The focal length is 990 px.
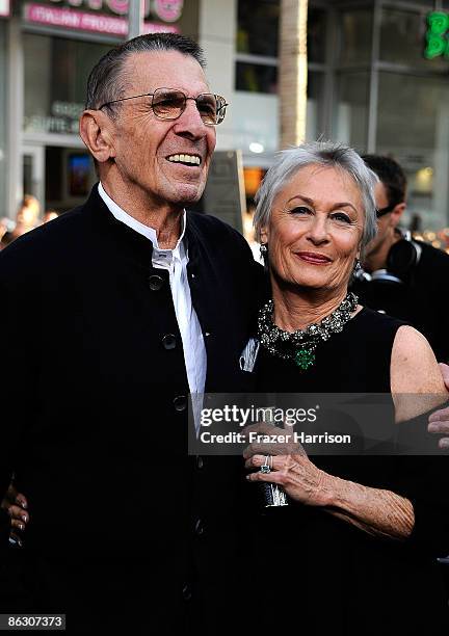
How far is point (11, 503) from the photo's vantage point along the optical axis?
2619 millimetres

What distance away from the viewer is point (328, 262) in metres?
2.82

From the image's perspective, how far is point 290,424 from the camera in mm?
2646

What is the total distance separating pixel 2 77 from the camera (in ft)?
43.0

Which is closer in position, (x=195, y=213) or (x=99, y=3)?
(x=195, y=213)

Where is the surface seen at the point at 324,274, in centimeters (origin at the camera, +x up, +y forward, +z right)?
(12, 280, 28)

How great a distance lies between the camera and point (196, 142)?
2697 millimetres

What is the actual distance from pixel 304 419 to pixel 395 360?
0.31 m

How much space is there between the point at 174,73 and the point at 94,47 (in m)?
11.6

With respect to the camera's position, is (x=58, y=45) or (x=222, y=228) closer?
(x=222, y=228)

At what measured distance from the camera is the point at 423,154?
59.6 ft

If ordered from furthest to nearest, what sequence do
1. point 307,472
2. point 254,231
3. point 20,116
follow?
point 20,116, point 254,231, point 307,472

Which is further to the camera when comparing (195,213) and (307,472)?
(195,213)

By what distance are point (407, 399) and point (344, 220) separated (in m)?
0.56

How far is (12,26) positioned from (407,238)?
382 inches

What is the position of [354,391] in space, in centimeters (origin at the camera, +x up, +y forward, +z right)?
(-20, 268, 35)

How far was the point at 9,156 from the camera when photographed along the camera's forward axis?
13.2 meters

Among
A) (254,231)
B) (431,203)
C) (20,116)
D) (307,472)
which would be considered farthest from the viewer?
(431,203)

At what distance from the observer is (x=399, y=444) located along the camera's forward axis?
2.62 m

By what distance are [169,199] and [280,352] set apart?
1.81ft

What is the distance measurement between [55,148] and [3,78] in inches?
45.7

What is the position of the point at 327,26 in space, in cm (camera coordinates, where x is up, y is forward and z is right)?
(508, 1720, 180)

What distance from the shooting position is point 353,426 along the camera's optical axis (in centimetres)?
270
